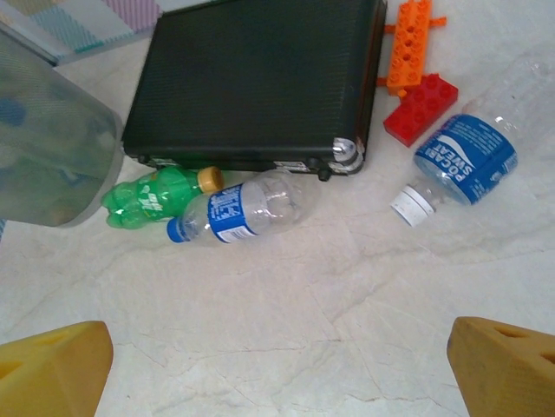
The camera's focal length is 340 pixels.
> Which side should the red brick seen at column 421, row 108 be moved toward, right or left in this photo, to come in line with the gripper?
left
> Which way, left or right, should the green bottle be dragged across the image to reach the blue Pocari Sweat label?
right
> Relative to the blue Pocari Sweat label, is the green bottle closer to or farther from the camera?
farther
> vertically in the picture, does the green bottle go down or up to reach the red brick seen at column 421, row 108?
up
